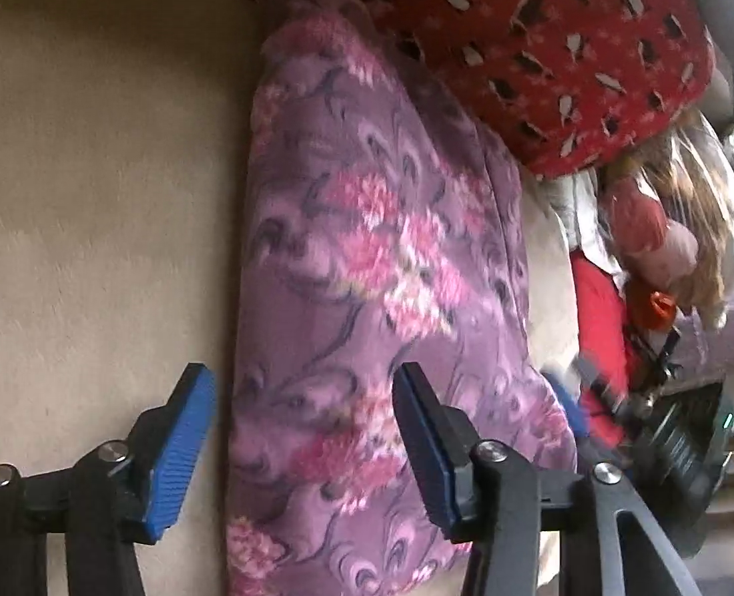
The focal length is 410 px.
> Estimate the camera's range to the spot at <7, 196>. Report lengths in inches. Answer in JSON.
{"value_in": 3.5}
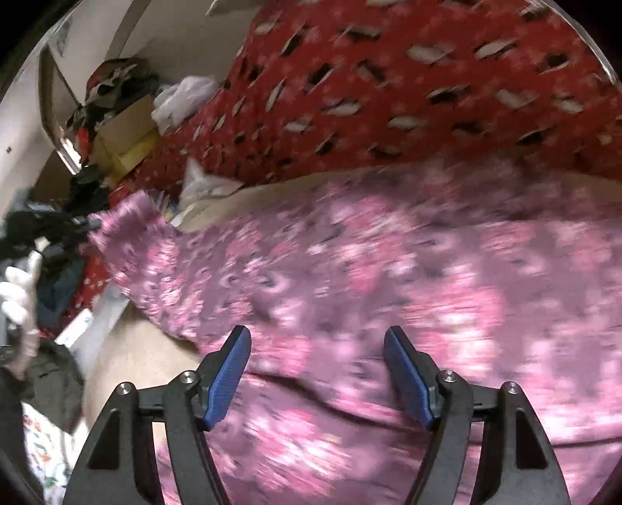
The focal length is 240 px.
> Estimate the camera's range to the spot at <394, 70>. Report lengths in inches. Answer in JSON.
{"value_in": 7.9}
